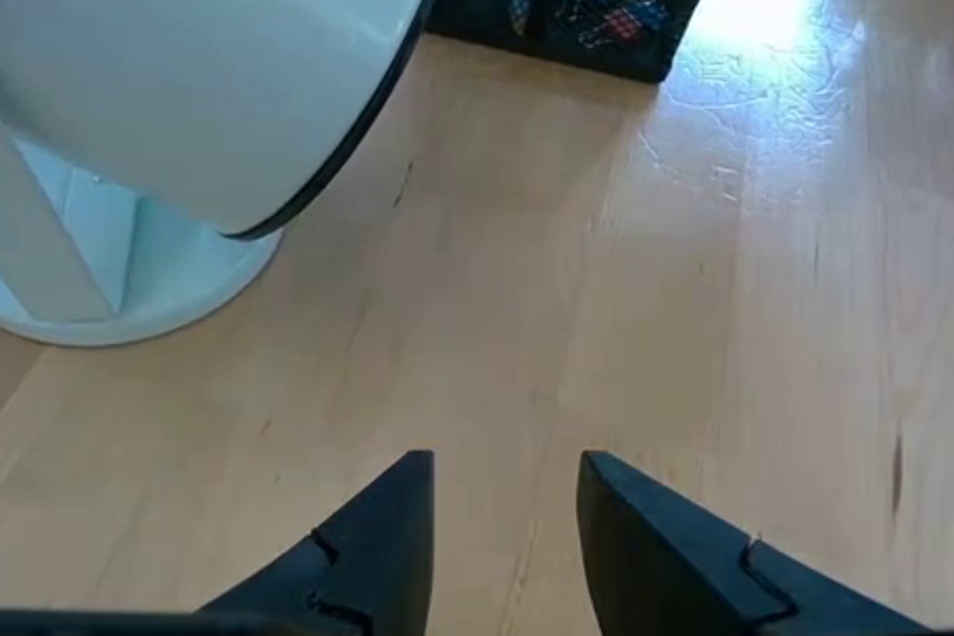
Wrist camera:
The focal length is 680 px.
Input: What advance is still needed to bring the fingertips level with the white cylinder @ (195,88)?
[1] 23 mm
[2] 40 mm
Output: [2] 40 mm
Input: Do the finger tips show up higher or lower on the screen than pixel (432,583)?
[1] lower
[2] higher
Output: [2] higher
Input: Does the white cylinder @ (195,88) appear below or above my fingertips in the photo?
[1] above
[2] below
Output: [1] above
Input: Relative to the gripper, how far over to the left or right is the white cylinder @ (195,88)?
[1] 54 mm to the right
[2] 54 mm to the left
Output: [2] 54 mm to the left
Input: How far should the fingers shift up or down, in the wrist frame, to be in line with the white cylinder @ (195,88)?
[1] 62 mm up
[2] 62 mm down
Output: [1] 62 mm up
